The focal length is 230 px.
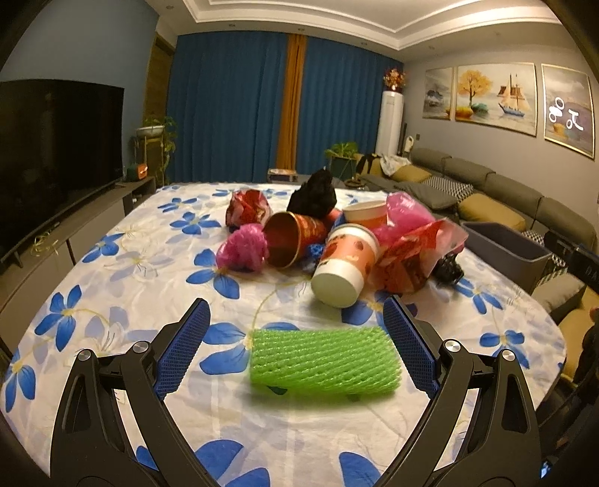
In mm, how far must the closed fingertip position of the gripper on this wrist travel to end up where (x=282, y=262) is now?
172

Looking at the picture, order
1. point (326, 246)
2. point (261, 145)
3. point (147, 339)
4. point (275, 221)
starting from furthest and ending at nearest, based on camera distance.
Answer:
point (261, 145)
point (275, 221)
point (326, 246)
point (147, 339)

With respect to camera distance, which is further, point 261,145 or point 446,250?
point 261,145

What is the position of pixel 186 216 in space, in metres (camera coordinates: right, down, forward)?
(-0.226, -0.045, 0.428)

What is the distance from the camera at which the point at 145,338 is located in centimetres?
16.8

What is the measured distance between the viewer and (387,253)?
260mm

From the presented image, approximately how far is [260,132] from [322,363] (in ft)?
10.71

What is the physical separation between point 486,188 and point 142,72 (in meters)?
3.68

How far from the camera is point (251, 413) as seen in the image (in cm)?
12.8

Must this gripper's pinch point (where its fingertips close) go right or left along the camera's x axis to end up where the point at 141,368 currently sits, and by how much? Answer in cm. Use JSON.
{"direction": "left", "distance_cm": 5.1}

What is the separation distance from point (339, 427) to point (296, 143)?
335.3cm

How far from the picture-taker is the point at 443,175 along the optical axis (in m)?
2.14

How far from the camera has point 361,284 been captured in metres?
0.23

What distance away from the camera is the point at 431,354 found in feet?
0.21

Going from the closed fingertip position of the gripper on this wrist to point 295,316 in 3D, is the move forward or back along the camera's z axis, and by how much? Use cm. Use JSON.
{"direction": "forward", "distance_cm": 9.7}

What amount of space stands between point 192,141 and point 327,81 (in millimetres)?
2145

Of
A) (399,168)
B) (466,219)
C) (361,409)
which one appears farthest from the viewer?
(399,168)

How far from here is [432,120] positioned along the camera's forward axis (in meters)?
2.39

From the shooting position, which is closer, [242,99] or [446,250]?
[446,250]

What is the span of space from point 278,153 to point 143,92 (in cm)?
205.3

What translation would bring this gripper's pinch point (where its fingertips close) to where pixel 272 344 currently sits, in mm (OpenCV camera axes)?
(-19, 49, 36)

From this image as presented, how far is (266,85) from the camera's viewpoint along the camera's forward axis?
104.67 inches

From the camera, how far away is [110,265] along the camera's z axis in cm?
24.9

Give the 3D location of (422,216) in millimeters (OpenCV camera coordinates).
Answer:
(155, -27, 253)

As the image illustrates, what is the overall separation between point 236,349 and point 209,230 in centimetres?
25.5

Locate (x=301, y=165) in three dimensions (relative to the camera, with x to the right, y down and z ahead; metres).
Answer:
(0.068, -1.085, 3.270)

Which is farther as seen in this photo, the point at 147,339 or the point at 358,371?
the point at 147,339
